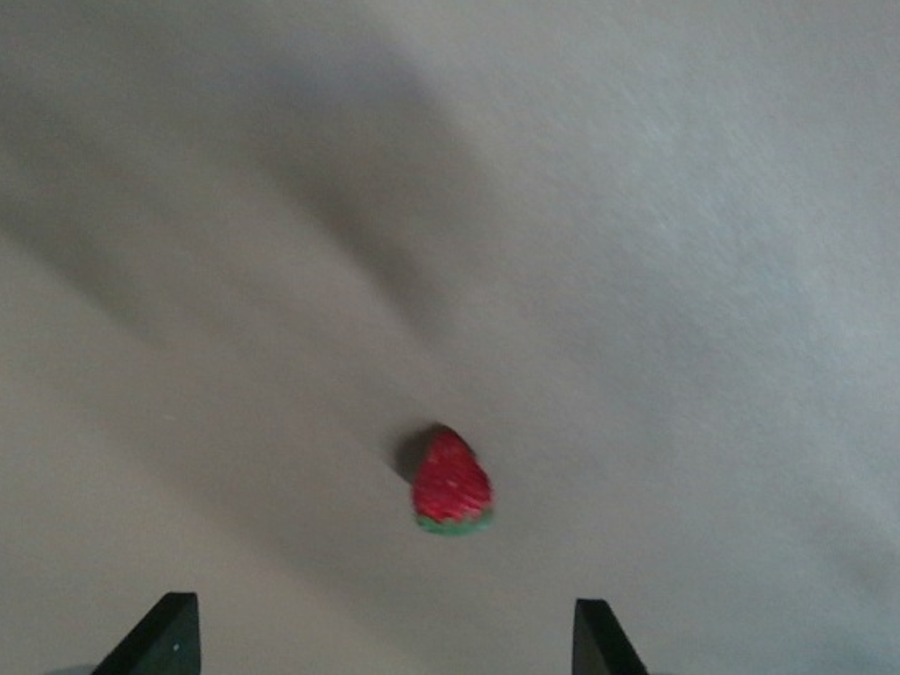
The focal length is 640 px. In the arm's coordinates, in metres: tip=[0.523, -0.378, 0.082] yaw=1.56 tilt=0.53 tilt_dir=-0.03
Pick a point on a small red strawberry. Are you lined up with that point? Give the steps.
Small red strawberry: pixel (452, 500)
Where the gripper would land: (399, 419)
Gap right in the picture ≈ 0.019 m
Gap up in the picture ≈ -0.018 m
Picture right, in the arm's axes = (cos(yaw), sin(yaw)) = (cos(1.56), sin(1.56)) = (0.011, 1.000)
Picture up, in the arm's axes = (-sin(yaw), cos(yaw)) = (-1.000, 0.011)
Move = gap right × picture right + gap up × picture up = 0.019 × (0.011, 1.000) + (-0.018) × (-1.000, 0.011) = (0.018, 0.019) m
Goal = tip + move = (0.523, -0.378) + (0.018, 0.019) = (0.541, -0.359) m
Distance to move = √(0.018² + 0.019²) = 0.026 m
Lined up (within 0.02 m)? 0.026 ≥ 0.02, so no
